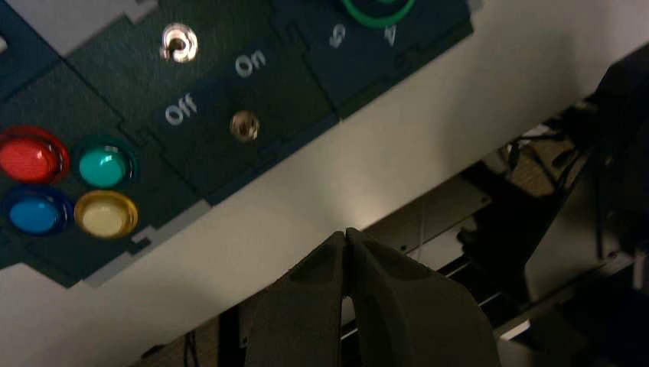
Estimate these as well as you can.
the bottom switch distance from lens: 193 millimetres
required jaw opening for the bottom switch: 17 millimetres
